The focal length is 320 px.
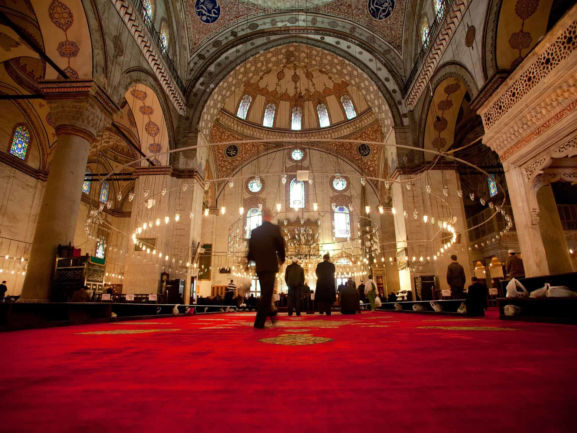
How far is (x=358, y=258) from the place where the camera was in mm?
16424

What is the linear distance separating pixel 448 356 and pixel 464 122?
13332mm

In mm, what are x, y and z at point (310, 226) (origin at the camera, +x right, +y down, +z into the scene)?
(1247, 552, 17477)

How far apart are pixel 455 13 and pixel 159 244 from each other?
1106 centimetres

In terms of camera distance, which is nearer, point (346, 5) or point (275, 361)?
point (275, 361)

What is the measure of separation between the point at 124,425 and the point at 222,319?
18.1 feet

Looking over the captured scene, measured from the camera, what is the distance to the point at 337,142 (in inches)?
737

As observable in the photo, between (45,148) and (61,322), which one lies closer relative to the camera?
(61,322)

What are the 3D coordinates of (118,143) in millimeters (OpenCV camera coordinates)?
(-7880, -3371, 14830)

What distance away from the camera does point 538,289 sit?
11.7ft

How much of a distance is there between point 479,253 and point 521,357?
16061 millimetres

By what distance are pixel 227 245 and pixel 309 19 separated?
11.3 m

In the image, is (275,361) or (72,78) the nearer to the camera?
(275,361)

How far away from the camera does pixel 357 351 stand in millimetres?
1550

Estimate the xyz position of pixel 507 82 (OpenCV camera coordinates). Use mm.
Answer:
(3701, -2261, 5242)

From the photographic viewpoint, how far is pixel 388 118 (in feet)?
40.1

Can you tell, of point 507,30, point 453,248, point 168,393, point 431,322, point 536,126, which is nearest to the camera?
point 168,393

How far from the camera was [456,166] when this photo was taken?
1122 centimetres

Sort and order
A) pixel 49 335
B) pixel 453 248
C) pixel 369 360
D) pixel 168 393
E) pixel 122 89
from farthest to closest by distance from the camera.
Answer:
1. pixel 453 248
2. pixel 122 89
3. pixel 49 335
4. pixel 369 360
5. pixel 168 393

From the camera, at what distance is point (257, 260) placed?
2960mm

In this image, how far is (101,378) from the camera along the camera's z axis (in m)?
1.04

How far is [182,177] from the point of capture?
37.8ft

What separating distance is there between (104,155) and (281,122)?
373 inches
